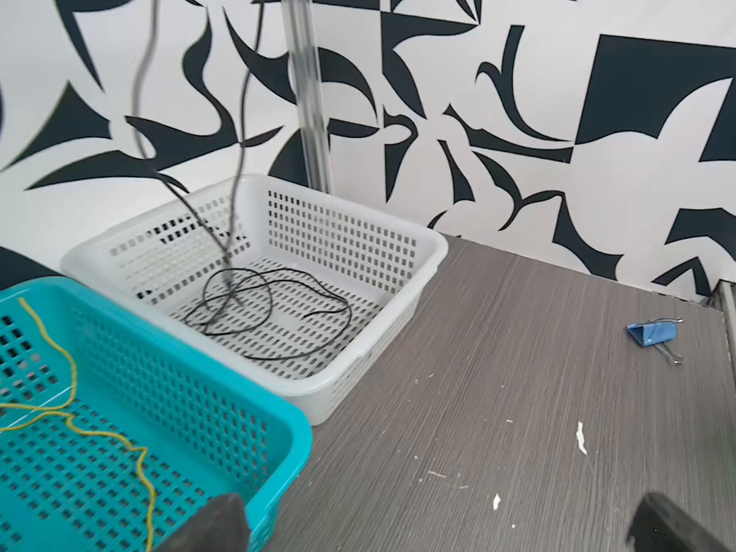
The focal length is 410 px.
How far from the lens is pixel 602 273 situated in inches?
25.17

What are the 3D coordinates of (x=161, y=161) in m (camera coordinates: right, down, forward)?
(-0.269, -0.142, 0.601)

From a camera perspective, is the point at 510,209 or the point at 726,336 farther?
the point at 510,209

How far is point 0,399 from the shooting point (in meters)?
0.43

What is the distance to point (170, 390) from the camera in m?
0.39

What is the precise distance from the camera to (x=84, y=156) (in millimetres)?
528

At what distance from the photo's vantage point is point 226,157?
68.3cm

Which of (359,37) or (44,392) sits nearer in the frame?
(44,392)

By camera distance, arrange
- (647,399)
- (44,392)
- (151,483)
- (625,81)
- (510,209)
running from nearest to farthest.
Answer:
(151,483), (647,399), (44,392), (625,81), (510,209)

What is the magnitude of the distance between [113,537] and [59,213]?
0.34 m

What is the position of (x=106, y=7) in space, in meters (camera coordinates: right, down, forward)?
(-0.281, -0.275, 0.508)

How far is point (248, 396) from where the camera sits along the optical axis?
1.064 feet

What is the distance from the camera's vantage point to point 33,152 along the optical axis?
489 mm

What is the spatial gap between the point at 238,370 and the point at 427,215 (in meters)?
0.51

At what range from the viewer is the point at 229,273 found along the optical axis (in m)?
0.62

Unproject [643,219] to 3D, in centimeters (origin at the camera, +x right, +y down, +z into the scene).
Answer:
(41.8, -8.0, 56.1)

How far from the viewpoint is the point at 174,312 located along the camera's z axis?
555mm

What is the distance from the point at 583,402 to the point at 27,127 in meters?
0.64

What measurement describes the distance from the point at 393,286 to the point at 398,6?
15.60 inches

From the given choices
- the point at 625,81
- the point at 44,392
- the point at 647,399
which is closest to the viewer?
the point at 647,399

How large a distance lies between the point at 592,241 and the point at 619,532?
1.410 feet

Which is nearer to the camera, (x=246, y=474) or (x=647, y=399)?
(x=246, y=474)

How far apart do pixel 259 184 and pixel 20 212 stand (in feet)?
0.85
